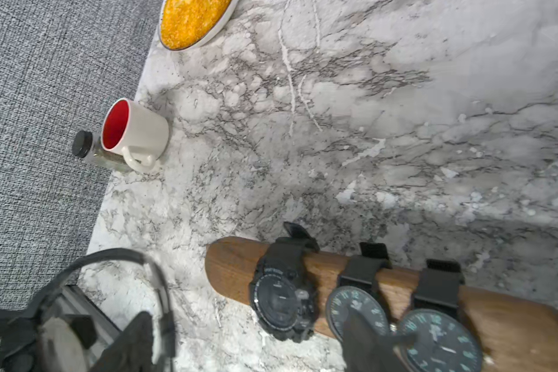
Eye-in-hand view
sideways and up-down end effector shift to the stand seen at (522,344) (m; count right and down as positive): +0.14, +0.06
